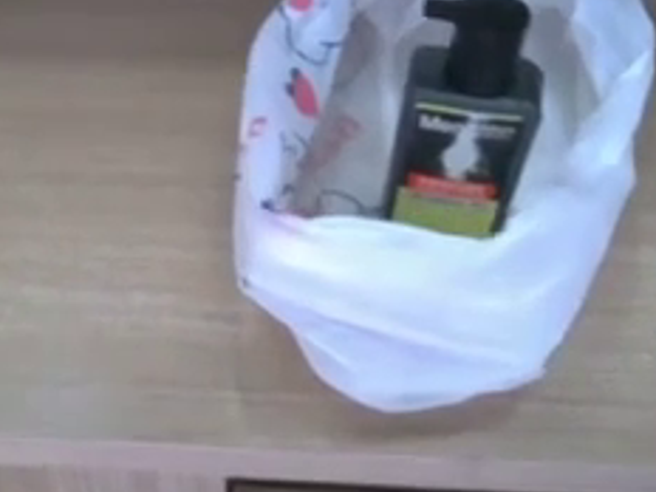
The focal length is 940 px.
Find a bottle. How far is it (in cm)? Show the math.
Pixel: (470, 111)
Opposite edges: (406, 98), (536, 125)
Size in the image = sqrt((536 - 406)**2 + (125 - 98)**2) = 133 px
Actual size ~ 5.9 cm
Distance = focal length * actual size / size in the image = 940 * 5.9 / 133 = 41.7 cm
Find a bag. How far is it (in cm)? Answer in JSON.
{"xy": [428, 315], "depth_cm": 39.3}
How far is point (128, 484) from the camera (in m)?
0.495
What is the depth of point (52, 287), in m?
0.477
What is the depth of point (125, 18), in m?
0.600
